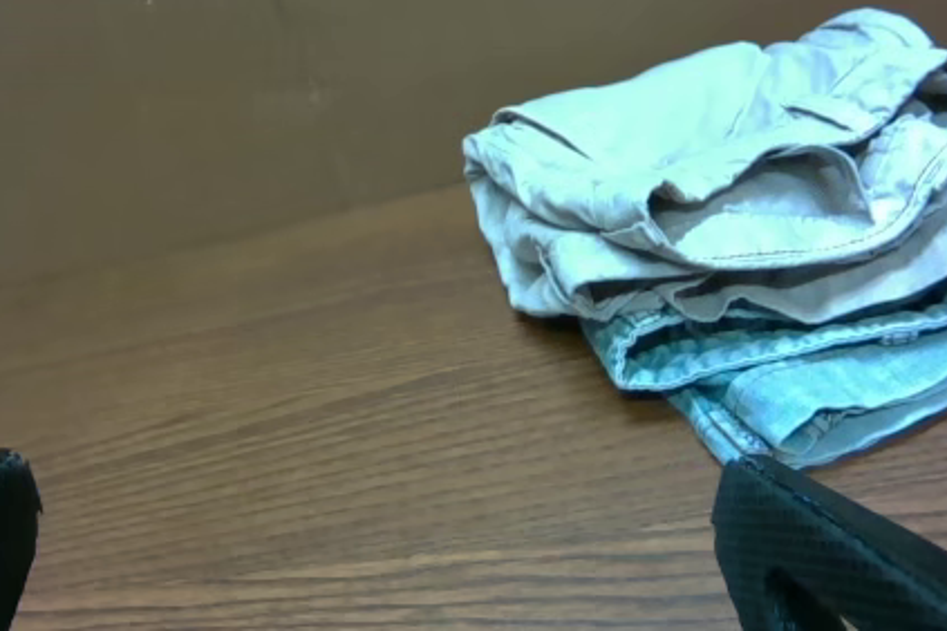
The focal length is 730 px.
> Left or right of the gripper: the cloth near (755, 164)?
right
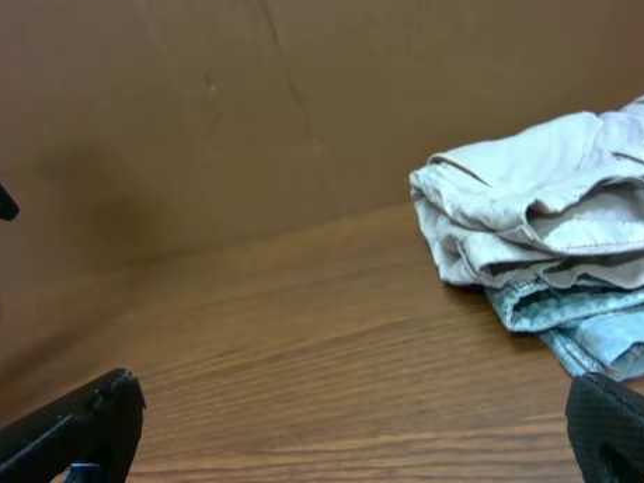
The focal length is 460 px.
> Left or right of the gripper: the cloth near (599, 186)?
right
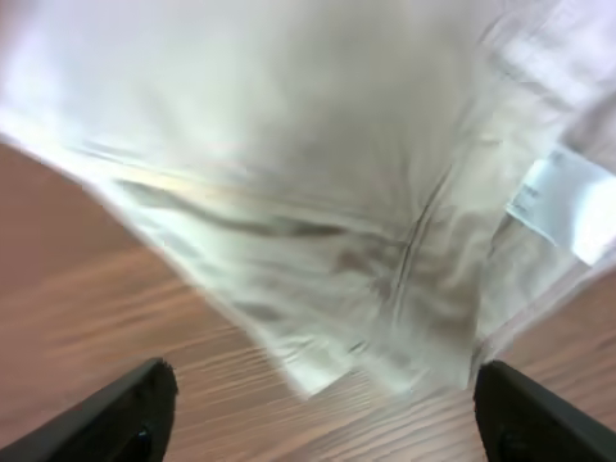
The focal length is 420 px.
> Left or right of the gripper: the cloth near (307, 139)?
left
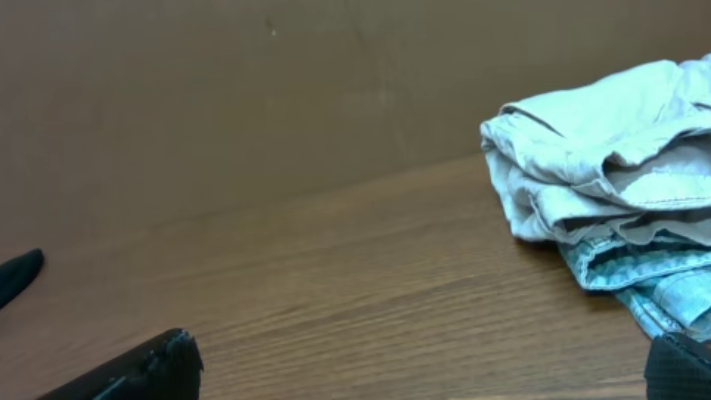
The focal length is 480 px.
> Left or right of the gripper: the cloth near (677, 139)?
right
